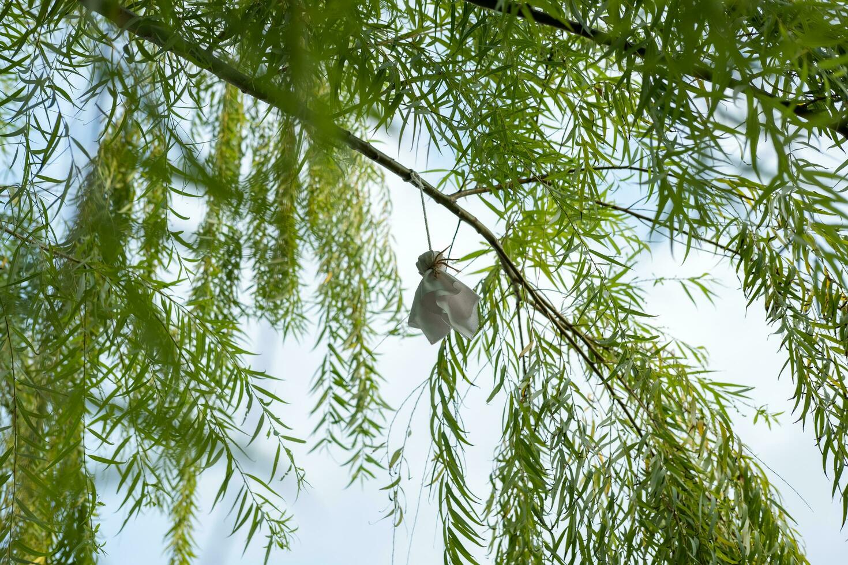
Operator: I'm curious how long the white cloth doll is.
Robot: It's 0.5 feet long.
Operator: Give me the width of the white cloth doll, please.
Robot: Around 0.4 feet across.
